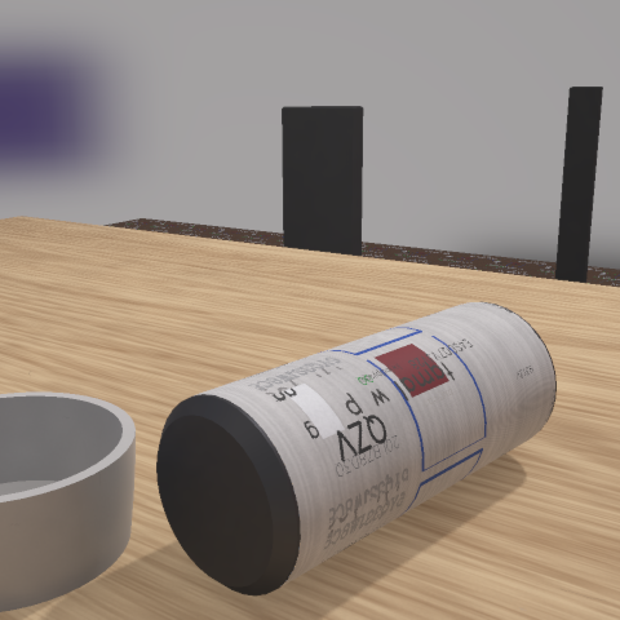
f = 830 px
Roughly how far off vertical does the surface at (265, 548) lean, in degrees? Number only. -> 1
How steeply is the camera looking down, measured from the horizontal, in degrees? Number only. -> 15
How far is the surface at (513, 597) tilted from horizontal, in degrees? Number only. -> 0
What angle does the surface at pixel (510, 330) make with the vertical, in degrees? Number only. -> 56
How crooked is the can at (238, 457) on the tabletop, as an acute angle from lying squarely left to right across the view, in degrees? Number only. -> 47
